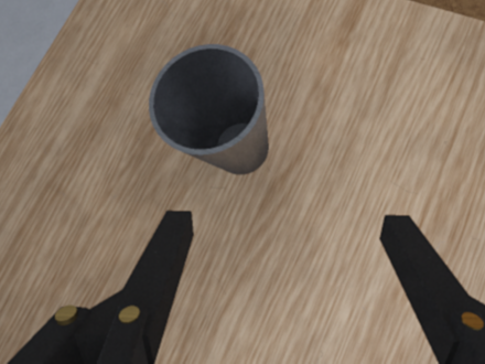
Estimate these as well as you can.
The cup: how far in front of the fingers, along the direction the hand points (m)?
around 0.150m
The cup sideways from the fingers: how far (m)?
left by 0.050m
To get my fingers lined up with the spot at pixel x=63, y=290, which way and how far do I move sideways (m)?
left by 0.182m
which way to nudge the arm for the spot at pixel x=103, y=293, left or right
left
